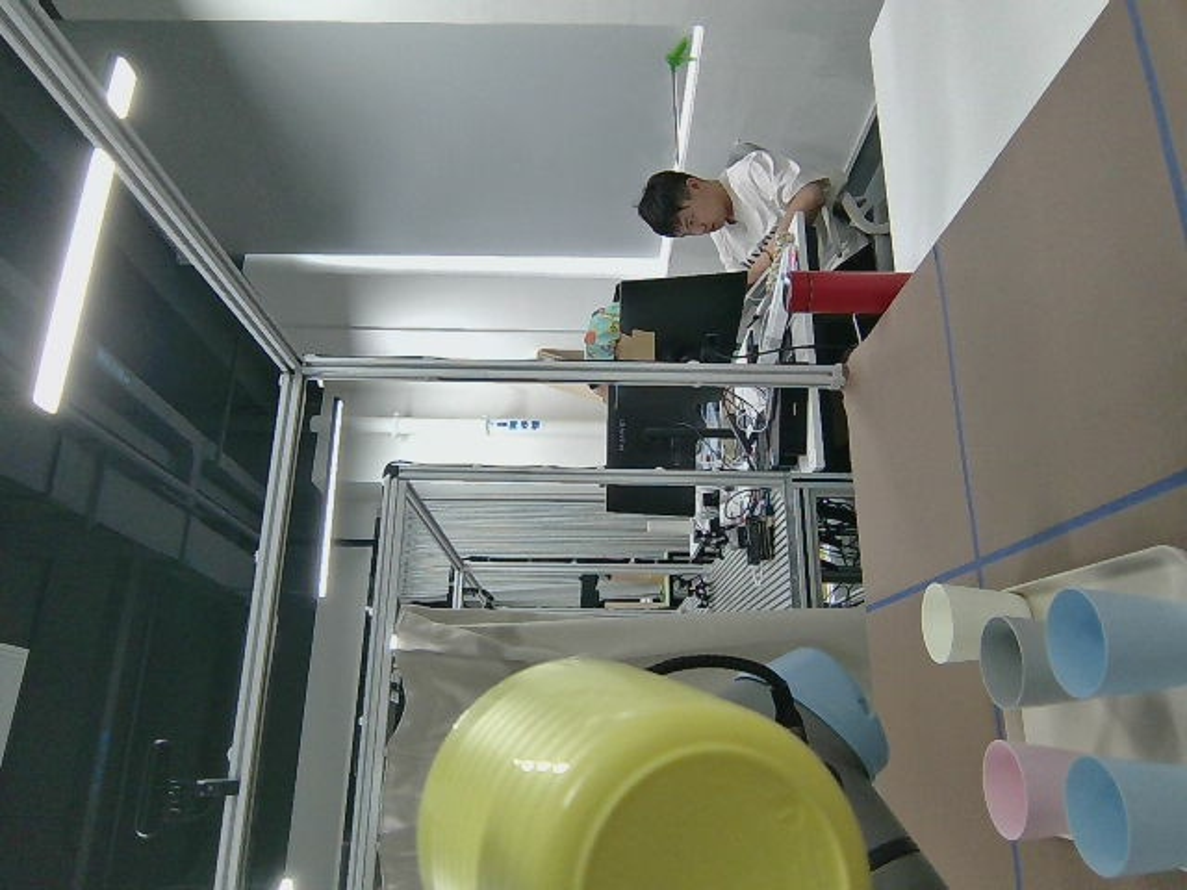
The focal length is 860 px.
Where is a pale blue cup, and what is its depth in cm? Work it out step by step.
Location: (1115, 644)
Opposite edges: (1116, 594), (1116, 694)
Apparent size = 694 - 594 = 100 px
Actual size ~ 6.6 cm
Distance = focal length * actual size / apparent size = 860 * 6.6 / 100 = 56.8 cm
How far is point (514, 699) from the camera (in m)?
0.21
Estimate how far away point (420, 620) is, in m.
1.91
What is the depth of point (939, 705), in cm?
103.1
